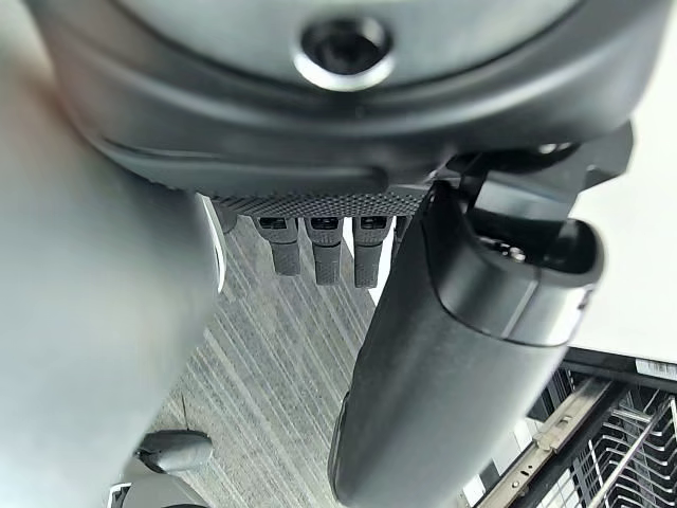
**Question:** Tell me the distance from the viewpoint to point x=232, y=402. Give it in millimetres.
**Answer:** Around 640 millimetres.

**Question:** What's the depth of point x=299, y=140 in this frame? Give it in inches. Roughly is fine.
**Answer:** Around 2 inches.

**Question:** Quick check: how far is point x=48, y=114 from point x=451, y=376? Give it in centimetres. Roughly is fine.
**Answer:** Around 9 centimetres.

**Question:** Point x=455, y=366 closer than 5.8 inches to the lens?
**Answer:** Yes.

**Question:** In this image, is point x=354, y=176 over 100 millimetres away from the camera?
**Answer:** No.

